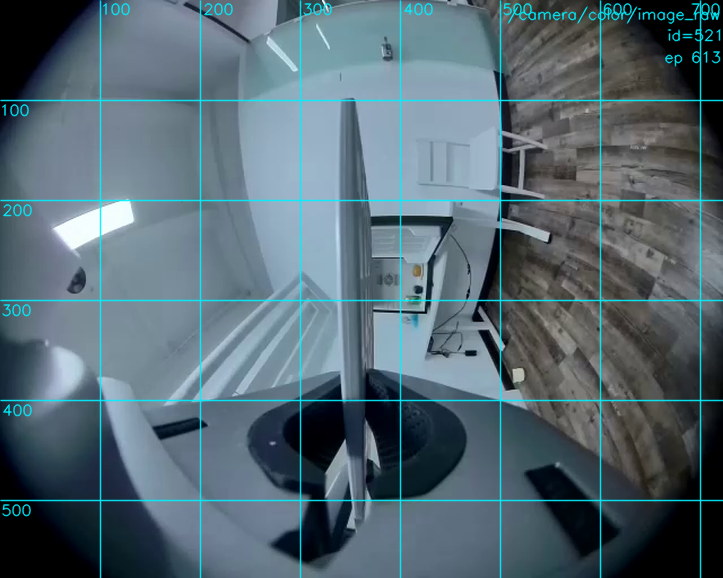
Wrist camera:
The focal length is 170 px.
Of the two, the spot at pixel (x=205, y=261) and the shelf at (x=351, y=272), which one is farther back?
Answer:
the spot at pixel (x=205, y=261)
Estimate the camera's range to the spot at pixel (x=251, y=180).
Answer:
about 1394 millimeters
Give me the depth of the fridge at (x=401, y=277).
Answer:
about 1337 millimeters
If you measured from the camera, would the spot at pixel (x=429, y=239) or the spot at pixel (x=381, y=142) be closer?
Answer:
the spot at pixel (x=429, y=239)
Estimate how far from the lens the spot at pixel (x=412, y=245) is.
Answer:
about 910 millimeters
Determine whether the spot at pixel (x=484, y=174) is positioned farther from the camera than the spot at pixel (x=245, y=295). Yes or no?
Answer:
no
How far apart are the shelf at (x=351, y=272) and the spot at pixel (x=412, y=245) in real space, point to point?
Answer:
about 912 millimeters
